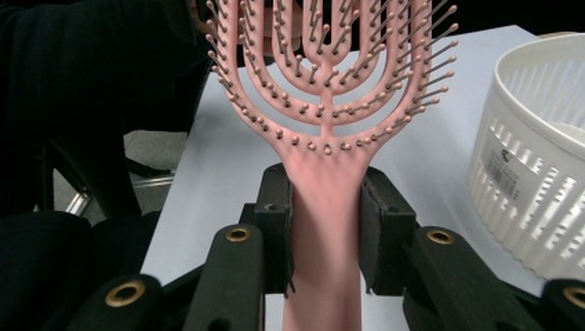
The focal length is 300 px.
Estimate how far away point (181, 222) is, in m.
0.268
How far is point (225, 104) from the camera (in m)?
0.418
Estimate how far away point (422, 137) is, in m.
0.310
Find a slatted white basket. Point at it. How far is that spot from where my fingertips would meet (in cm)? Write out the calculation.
Where the fingertips would meet: at (315, 182), depth ≈ 11.2 cm
Slatted white basket: at (530, 171), depth ≈ 16.1 cm
Ahead = object depth - fingertip depth = 16.1 - 11.2 = 4.9 cm
Right of the fingertips ≈ 12.0 cm
Down from the fingertips ≈ -0.3 cm
Total distance = √(ahead² + right² + down²) = √(4.9² + 12.0² + (-0.3)²) = 13.0 cm
